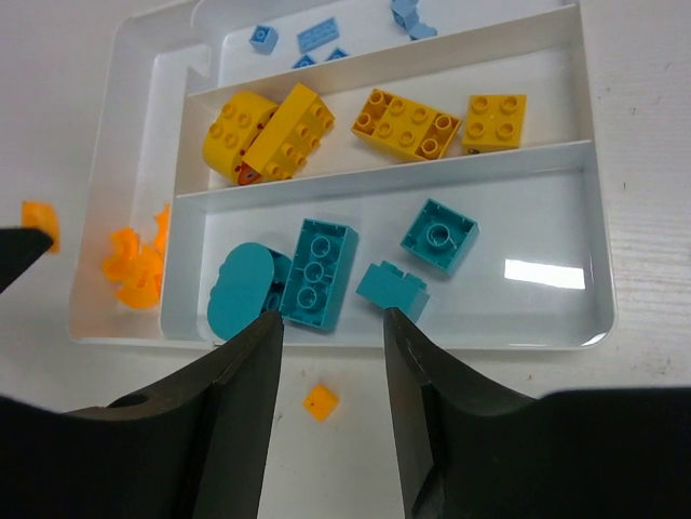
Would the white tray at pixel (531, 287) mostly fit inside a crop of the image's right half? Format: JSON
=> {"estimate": "yes"}
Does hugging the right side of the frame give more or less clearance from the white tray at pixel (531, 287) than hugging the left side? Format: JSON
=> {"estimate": "less"}
